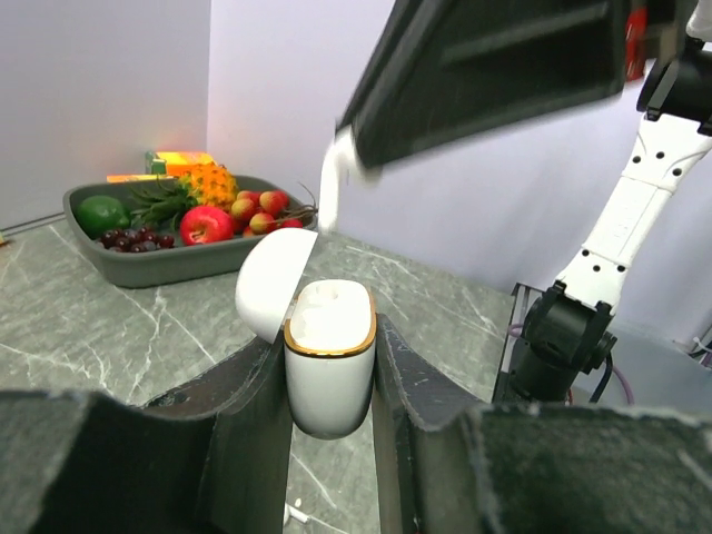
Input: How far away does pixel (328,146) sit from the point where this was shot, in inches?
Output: Roughly 33.1 in
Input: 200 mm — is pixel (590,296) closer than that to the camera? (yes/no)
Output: No
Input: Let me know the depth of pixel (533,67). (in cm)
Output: Roughly 12.9 cm
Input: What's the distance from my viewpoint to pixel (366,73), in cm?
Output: Roughly 13.6 cm
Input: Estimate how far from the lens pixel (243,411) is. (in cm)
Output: Roughly 7.4 cm
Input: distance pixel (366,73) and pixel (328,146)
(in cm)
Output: Roughly 72.7 cm
